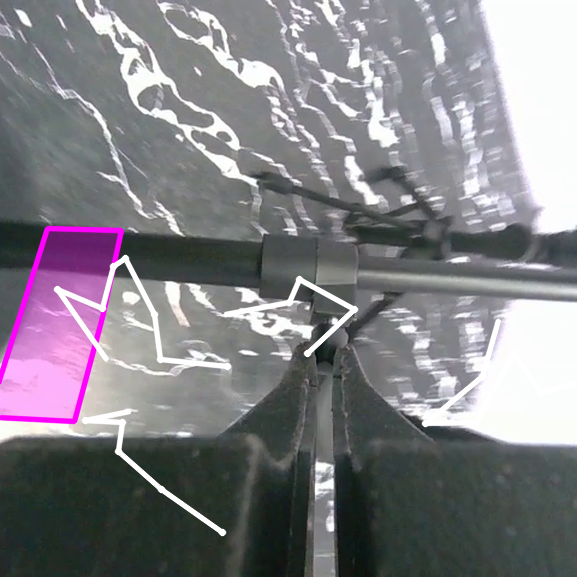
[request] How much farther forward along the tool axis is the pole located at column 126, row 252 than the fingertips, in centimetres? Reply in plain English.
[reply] Measured along the approach axis, the fingertips are short of the pole located at column 126, row 252 by 2.1 centimeters.
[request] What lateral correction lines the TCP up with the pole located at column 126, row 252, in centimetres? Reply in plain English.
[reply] The off-center distance of the pole located at column 126, row 252 from the gripper centerline is 6.1 centimeters left.
